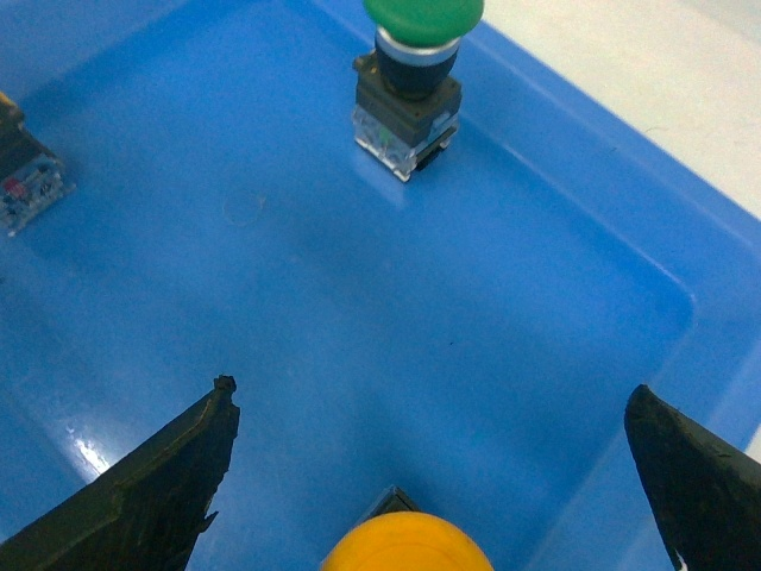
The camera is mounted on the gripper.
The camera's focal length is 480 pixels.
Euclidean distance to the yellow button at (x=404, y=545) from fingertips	27 millimeters
